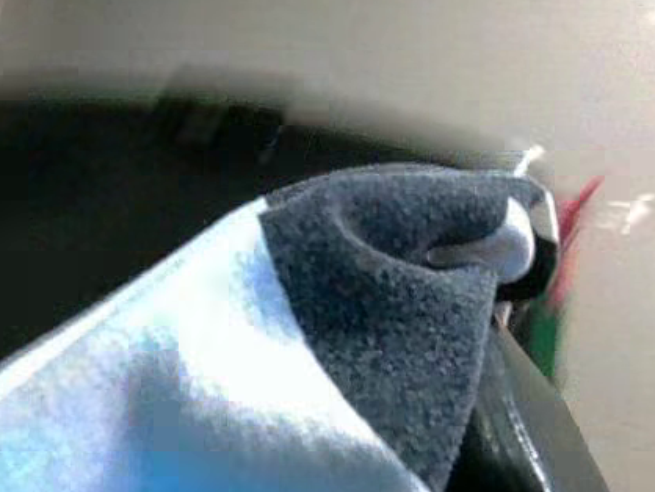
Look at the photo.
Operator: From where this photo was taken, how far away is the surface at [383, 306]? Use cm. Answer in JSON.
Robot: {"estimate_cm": 6.2}
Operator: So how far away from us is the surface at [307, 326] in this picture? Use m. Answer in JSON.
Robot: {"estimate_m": 0.062}
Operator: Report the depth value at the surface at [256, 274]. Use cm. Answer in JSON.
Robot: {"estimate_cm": 6.4}
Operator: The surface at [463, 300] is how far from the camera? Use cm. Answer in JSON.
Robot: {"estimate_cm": 6.6}
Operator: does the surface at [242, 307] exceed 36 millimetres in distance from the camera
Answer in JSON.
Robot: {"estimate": true}
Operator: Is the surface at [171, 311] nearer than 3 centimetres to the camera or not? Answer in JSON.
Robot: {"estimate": false}
